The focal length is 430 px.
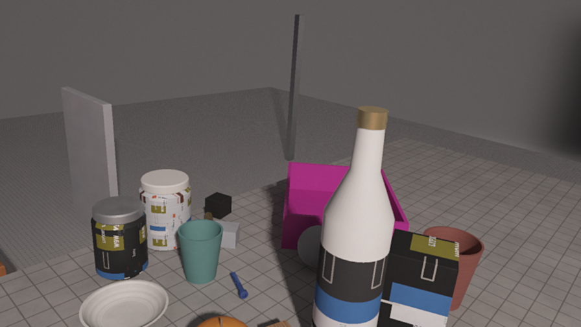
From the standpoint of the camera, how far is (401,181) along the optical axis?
1.075 meters

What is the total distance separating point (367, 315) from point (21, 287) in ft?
1.559

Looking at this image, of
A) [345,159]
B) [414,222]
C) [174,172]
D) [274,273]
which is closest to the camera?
[274,273]

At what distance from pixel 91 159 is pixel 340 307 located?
2.063m

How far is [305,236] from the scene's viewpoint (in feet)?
2.209

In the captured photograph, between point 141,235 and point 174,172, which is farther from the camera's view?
point 174,172

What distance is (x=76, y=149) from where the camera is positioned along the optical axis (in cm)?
232.3

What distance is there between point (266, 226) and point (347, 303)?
0.364 m

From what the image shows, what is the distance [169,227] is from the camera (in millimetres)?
686

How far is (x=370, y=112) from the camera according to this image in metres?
0.413

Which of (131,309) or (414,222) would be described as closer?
(131,309)

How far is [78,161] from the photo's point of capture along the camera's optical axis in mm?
2341

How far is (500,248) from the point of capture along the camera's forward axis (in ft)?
2.597

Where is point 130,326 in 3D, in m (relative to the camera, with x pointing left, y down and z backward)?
(0.199, 0.202, -0.537)

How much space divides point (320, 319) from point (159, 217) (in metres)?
0.318

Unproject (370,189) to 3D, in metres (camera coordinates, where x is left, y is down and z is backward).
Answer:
(-0.080, 0.026, -0.433)

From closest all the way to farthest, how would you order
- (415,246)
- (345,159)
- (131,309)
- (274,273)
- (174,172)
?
1. (415,246)
2. (131,309)
3. (274,273)
4. (174,172)
5. (345,159)

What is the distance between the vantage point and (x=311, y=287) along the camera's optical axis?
64.3 centimetres

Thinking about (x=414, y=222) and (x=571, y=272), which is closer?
(x=571, y=272)

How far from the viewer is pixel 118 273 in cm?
61.5

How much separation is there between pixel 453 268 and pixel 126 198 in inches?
18.10

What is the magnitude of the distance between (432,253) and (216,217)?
17.57 inches

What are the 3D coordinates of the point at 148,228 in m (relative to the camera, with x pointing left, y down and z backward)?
(0.227, 0.103, -0.689)
